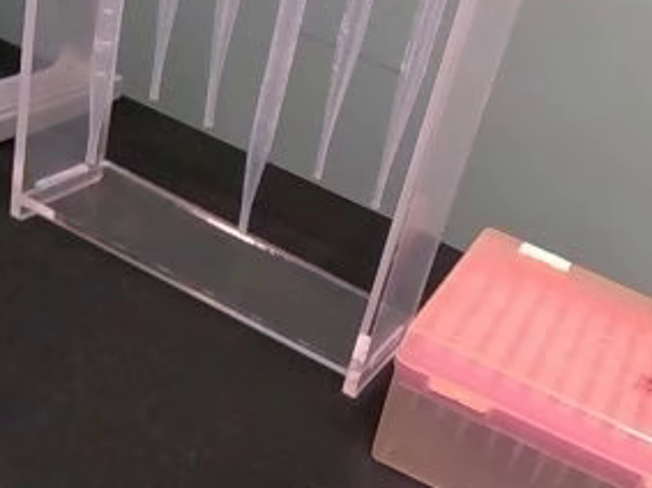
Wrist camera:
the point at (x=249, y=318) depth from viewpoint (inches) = 13.4
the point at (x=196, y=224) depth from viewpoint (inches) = 14.7
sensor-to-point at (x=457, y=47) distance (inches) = 10.1
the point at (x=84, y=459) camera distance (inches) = 10.9
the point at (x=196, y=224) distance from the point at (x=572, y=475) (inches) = 7.2
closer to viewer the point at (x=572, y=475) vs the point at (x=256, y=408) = point at (x=572, y=475)
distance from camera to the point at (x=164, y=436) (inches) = 11.4
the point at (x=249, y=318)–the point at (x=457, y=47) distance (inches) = 5.3
